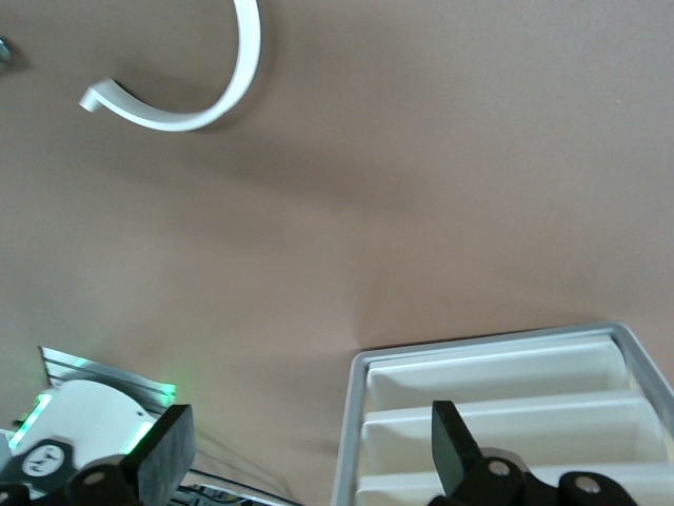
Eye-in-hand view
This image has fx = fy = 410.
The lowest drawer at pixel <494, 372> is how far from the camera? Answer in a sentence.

From where the picture was taken, the lowest drawer at pixel <494, 372> is about 43.4 cm away.

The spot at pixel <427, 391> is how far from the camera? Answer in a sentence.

From where the picture was taken, the spot at pixel <427, 391> is about 45.5 cm away.

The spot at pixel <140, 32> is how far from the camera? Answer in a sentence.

From where the picture was taken, the spot at pixel <140, 32> is about 32.2 cm away.

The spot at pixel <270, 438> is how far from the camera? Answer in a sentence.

From where the picture was taken, the spot at pixel <270, 438> is about 61.9 cm away.

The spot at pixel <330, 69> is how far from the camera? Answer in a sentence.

From where the picture was taken, the spot at pixel <330, 69> is about 31.8 cm away.

